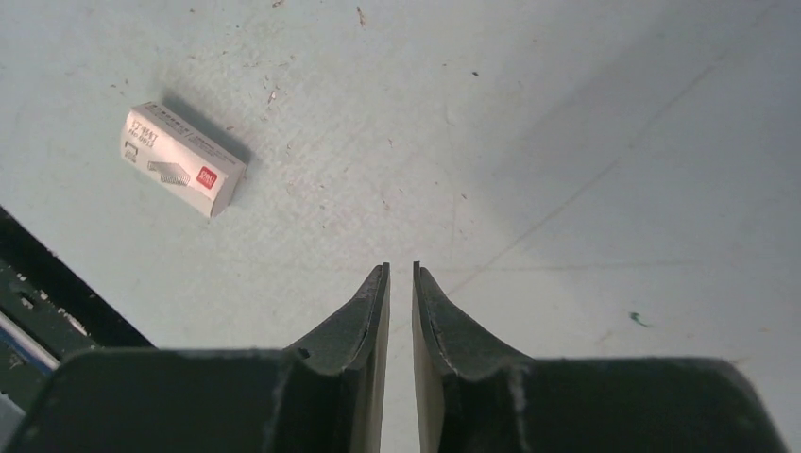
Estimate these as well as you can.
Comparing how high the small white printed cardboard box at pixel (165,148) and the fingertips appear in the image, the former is higher.
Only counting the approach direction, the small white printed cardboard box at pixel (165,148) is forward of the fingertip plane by 7cm.
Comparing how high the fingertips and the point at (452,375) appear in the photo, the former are higher.
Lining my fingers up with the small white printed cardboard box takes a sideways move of 11cm to the left.
